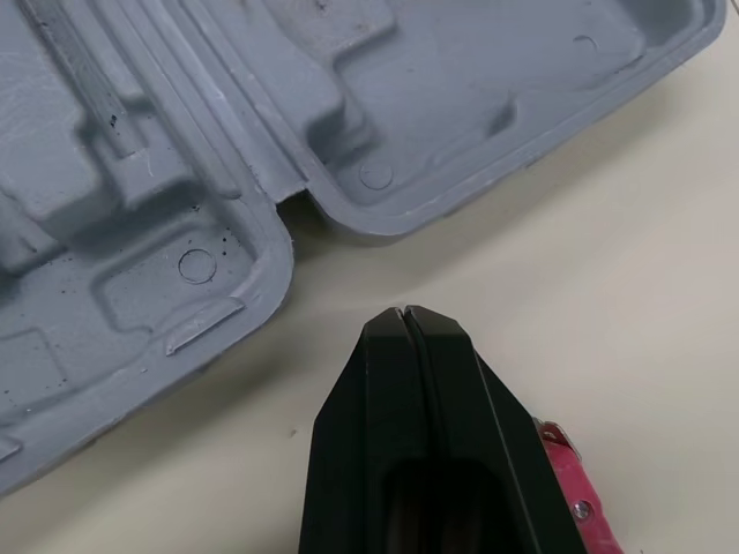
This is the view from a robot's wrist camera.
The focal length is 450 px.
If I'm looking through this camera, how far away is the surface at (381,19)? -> Roughly 11.4 centimetres.
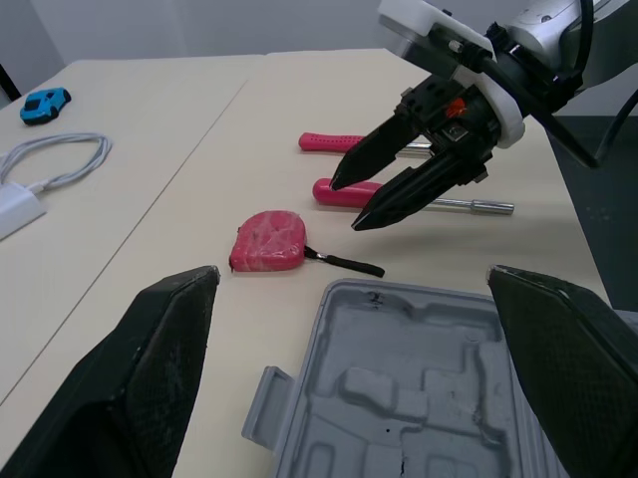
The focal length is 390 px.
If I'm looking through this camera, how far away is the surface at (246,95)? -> Roughly 55.8 centimetres.
